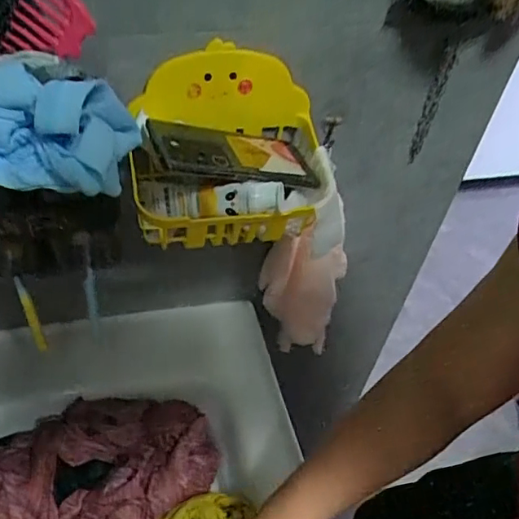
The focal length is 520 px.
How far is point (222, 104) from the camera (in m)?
0.438
